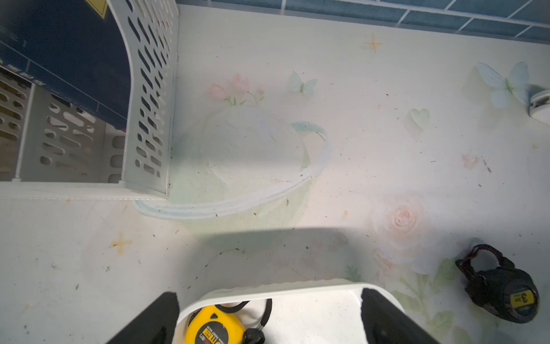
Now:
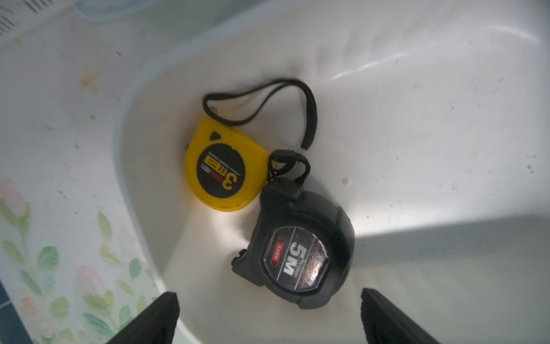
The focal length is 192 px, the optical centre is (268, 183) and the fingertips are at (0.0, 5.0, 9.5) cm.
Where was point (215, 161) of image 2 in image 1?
[210, 333]
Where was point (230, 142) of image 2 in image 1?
[223, 321]
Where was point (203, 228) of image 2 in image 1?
out of view
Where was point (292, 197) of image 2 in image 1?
out of view
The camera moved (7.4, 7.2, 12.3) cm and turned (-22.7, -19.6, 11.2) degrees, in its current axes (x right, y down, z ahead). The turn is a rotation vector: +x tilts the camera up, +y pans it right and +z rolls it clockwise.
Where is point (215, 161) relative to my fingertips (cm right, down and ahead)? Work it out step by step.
Same point in image 1: (210, 333)
Lens distortion: small
Without the rotation = (210, 333) rotated by (22.7, 19.6, -11.2) degrees = (299, 235)
Parallax in x = 299 - 215 = 84 px
Pixels from centre = 299 - 268 = 31 px
Depth = (focal length * move right - pixels from centre * move ahead) / parallax = (192 * 7.4 - 31 * 12.3) / 84 = (1420.8 - 381.3) / 84 = 1039.5 / 84 = 12.4 cm
Right of the camera = (x - centre x) * depth / focal length = (215 - 268) * 12.4 / 192 = -3.4 cm
Down from the camera = (y - centre y) * depth / focal length = (161 - 183) * 12.4 / 192 = -1.4 cm
From the fingertips = (right, down, depth) - fingertips = (-3.4, -1.4, 12.4) - (0.0, 5.0, 9.5) = (-3.4, -6.4, 2.9) cm
Between the fingers? no
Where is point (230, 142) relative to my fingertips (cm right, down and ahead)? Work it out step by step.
Same point in image 1: (223, 321)
Lens distortion: small, but non-square pixels can throw off triangulation
Depth by eye: about 12.5 cm
Right of the camera: about -2.5 cm
Down from the camera: about -2.5 cm
From the fingertips = (right, down, depth) - fingertips = (-2.5, -2.5, 12.5) - (0.0, 5.0, 9.5) = (-2.5, -7.5, 3.0) cm
Between the fingers? no
